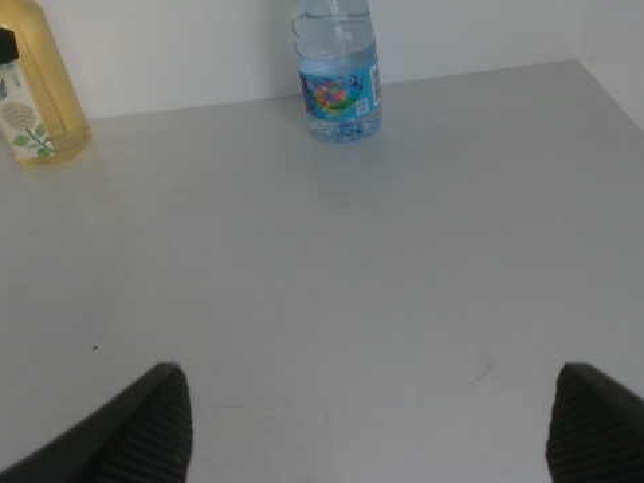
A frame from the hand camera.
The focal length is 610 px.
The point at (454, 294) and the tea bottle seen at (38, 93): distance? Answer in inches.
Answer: 15.9 in
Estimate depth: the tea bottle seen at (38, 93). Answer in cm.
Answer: 53.4 cm
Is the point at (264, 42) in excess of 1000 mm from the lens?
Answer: no
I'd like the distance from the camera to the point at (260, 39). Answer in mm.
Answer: 587 mm
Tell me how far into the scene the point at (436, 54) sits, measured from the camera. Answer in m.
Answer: 0.592 m
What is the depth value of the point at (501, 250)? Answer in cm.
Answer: 37.0 cm
